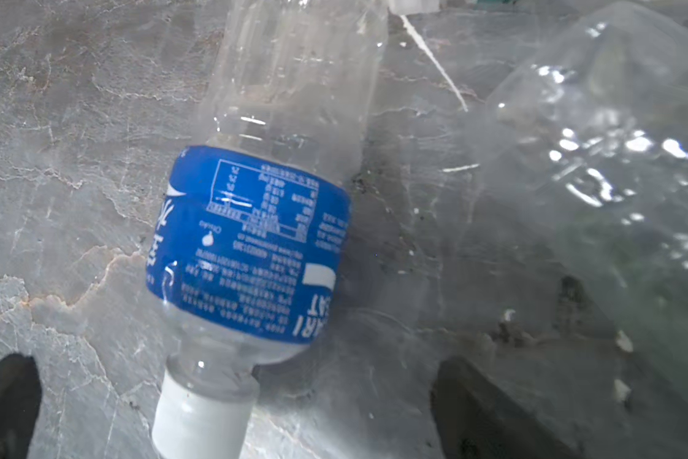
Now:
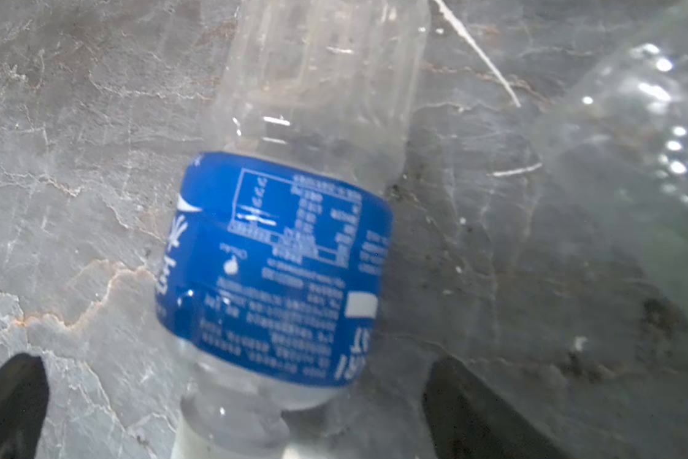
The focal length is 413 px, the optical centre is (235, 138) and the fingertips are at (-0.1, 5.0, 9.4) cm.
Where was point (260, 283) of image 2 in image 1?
[232, 254]
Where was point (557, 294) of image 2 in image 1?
[492, 273]
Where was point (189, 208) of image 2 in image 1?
[175, 193]
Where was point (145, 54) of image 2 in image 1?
[143, 60]
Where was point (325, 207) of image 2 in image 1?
[287, 191]
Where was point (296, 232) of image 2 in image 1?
[262, 212]
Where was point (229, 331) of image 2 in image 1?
[205, 292]
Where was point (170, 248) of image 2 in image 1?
[159, 227]
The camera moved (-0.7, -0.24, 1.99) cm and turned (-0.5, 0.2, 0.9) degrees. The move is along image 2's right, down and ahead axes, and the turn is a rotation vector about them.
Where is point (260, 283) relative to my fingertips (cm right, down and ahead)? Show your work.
Same point in image 1: (232, 254)
Lens distortion: small
Corrected for the turn = (232, 254) rotated by (0.5, -0.2, -0.9) degrees = (232, 250)
Shift in y = 250 − 283 = -33 px
Pixels from centre = 250 − 138 = 112 px
Depth = (focal length × move down − pixels from centre × move ahead) ÷ shift = (413 × (-0.24) − 112 × 1.99) ÷ (-33) = (-99.12 − 222.88) ÷ (-33) = -322 ÷ (-33) = 9.8 cm
Right of the camera ≈ 0.6 cm
Down from the camera ≈ 3.2 cm
Offset = (right, down, depth) − fingertips = (0.6, 3.2, 9.8) − (-0.1, 5.0, 9.4) = (0.7, -1.8, 0.4) cm
Between the fingers? maybe
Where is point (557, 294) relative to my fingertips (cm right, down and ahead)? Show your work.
Same point in image 1: (492, 273)
Lens distortion: small
Corrected for the turn = (492, 273) rotated by (0.5, -0.2, -0.9) degrees = (491, 265)
Shift in x = 491 − 557 = -66 px
Pixels from centre = 491 − 235 = 256 px
Depth = (focal length × move right − pixels from centre × move ahead) ÷ shift = (413 × (-0.7) − 256 × 1.99) ÷ (-66) = (-289.1 − 509.44) ÷ (-66) = -798.54 ÷ (-66) = 12.1 cm
Right of the camera ≈ 9.5 cm
Down from the camera ≈ 4.3 cm
Offset = (right, down, depth) − fingertips = (9.5, 4.3, 12.1) − (-0.1, 5.0, 9.4) = (9.6, -0.7, 2.7) cm
Between the fingers? no
